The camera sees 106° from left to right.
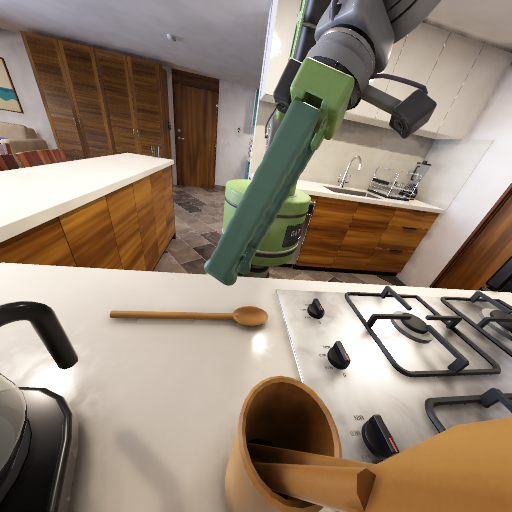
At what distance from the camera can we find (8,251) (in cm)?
57.1

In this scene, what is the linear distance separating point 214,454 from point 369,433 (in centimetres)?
19.0

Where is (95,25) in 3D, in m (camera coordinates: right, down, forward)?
(-2.160, -3.103, 2.584)

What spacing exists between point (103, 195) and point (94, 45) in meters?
4.64

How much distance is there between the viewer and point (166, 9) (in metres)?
1.94

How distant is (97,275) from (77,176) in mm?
979

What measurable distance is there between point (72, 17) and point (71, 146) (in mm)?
2181

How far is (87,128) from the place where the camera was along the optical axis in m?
3.80

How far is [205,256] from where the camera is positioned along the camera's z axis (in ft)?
7.60

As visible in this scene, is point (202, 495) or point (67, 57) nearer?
point (202, 495)

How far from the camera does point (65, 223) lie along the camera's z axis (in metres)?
0.77

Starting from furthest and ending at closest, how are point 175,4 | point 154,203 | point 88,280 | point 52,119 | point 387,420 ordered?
point 52,119 > point 175,4 > point 154,203 > point 88,280 > point 387,420

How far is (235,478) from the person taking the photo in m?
0.14

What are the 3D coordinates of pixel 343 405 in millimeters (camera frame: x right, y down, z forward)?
(125, 213, 274)

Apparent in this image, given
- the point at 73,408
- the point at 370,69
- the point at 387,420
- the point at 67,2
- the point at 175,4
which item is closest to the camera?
the point at 370,69

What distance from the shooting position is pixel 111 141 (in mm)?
3950

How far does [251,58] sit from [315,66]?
3.67 m

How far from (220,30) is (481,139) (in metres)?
2.93

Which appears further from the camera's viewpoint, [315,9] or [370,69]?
[315,9]

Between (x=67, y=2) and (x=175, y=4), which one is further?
(x=67, y=2)

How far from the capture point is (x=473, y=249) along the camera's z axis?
1.87 metres

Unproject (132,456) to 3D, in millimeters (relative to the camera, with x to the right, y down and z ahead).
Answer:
(-132, 215, 206)

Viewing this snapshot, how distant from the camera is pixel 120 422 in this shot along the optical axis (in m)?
0.23
